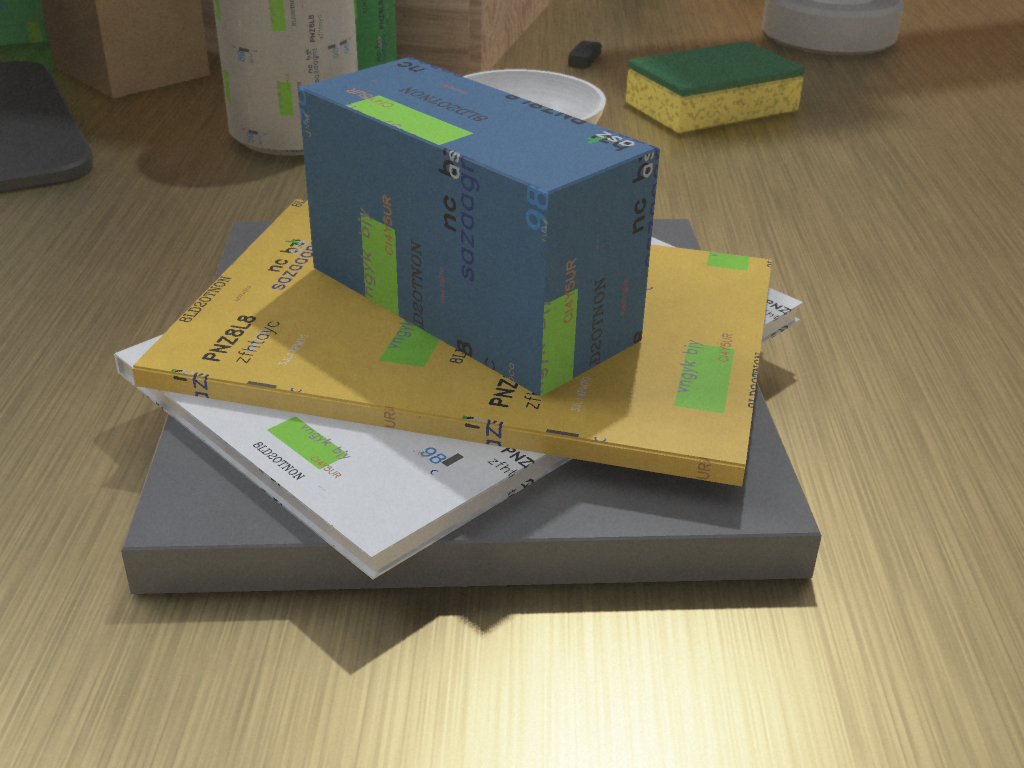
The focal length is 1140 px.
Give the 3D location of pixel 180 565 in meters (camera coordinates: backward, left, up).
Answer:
(-0.391, 0.114, -0.062)

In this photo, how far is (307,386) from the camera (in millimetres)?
435

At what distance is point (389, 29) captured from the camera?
80.5cm

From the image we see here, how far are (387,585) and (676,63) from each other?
1.690 ft

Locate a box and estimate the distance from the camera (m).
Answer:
[481,217], 0.415 m

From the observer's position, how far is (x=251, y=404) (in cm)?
43.9

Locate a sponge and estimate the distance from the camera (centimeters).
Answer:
(713, 86), 76.1 centimeters

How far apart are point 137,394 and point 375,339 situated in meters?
0.117

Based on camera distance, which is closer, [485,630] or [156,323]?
[485,630]

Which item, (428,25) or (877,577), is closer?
(877,577)

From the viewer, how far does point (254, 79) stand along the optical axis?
27.37 inches

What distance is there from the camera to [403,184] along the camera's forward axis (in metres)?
0.441

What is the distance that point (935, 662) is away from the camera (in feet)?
1.243

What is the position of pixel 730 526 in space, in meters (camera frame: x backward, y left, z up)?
(-0.401, -0.077, -0.050)

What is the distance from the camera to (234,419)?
43.2cm

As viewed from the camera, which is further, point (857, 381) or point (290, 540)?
point (857, 381)

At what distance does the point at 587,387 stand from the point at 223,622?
6.23 inches

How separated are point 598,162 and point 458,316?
8.5cm

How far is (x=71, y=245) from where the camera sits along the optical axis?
2.024 ft
